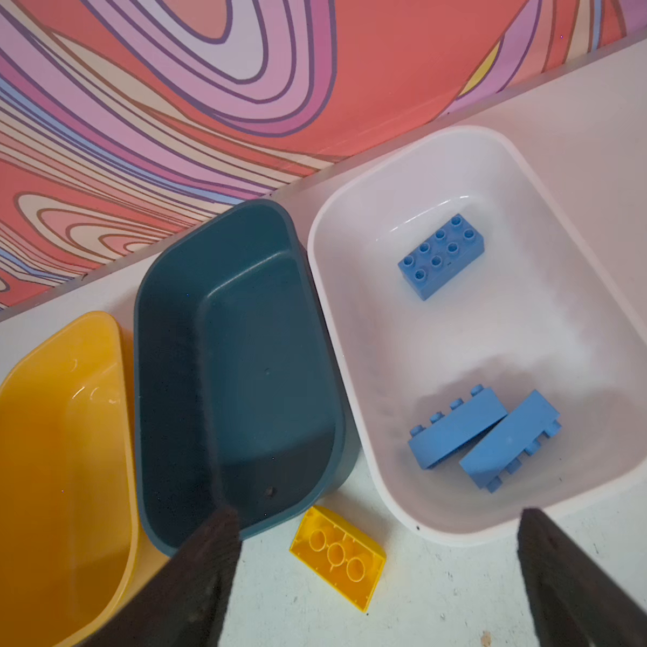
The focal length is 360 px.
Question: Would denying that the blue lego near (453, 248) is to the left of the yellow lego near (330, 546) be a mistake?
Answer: No

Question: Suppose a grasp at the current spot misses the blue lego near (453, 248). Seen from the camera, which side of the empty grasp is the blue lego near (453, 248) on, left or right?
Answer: Right

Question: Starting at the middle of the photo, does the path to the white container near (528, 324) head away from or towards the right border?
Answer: Towards

